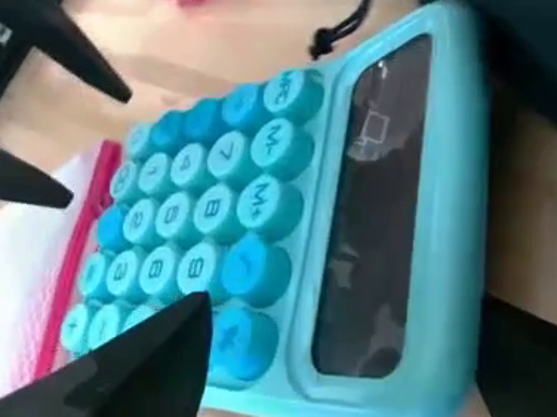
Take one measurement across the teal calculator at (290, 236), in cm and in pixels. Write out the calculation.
Real size ≈ 10.2 cm
Edges: (255, 416), (324, 62)
Size in pixels = √((324 − 255)² + (416 − 62)²) = 361 px
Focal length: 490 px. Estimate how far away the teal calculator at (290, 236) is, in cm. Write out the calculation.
Depth = focal length × real size ÷ size in pixels = 490 × 10.2 ÷ 361 = 13.8 cm
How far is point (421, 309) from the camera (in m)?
0.094
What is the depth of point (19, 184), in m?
0.201
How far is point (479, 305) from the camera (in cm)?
9.6
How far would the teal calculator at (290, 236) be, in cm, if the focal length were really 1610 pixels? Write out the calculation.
Depth = focal length × real size ÷ size in pixels = 1610 × 10.2 ÷ 361 = 45.5 cm
